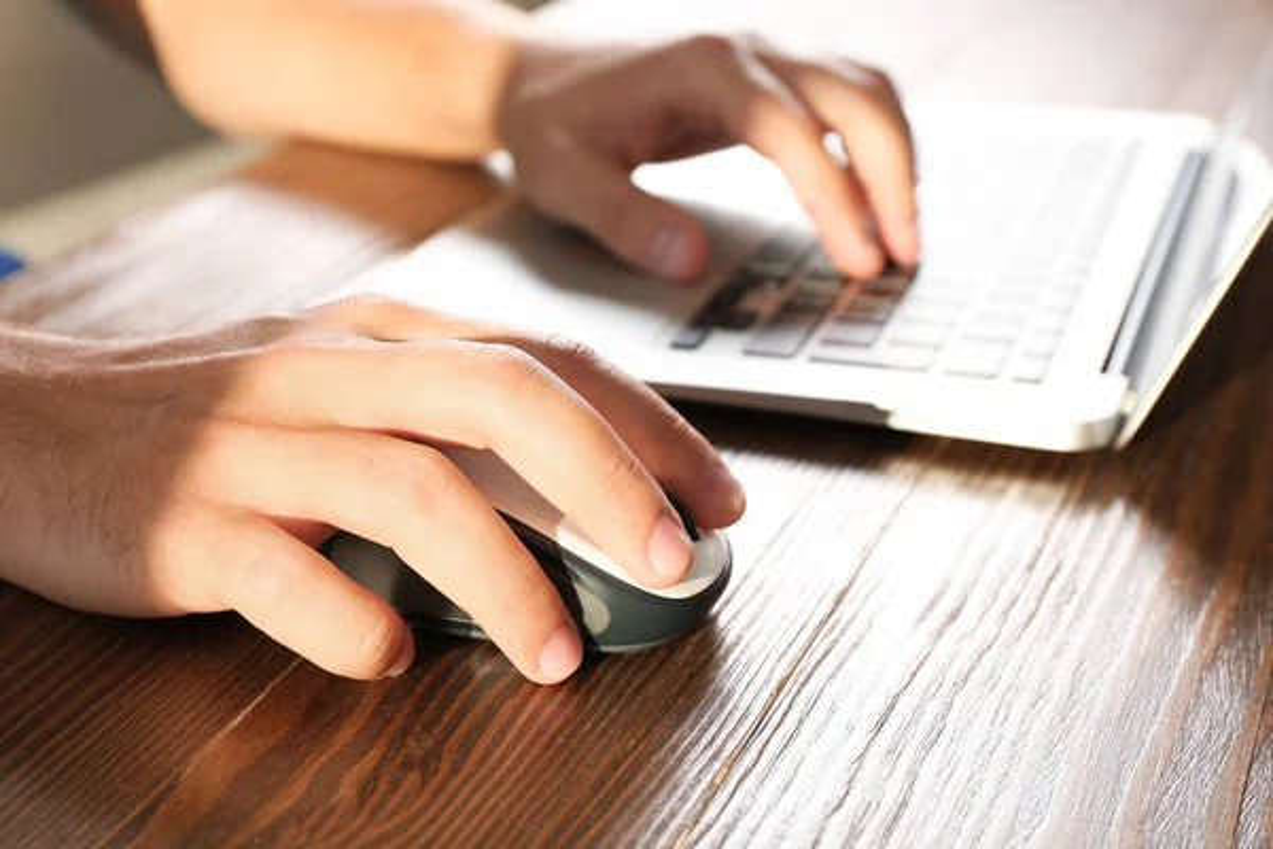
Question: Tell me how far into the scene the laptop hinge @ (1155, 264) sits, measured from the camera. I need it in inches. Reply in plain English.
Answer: Looks like 25.3 in.

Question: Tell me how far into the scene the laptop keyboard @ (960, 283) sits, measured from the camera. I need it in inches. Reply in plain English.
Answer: Looks like 25.7 in.

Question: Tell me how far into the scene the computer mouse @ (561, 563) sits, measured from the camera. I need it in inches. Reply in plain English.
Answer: Looks like 21.0 in.

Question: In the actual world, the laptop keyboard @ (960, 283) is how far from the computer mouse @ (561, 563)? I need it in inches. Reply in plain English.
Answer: Roughly 7.3 in in a straight line.

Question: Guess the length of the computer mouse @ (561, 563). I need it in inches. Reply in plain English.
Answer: Probably 3.8 in.

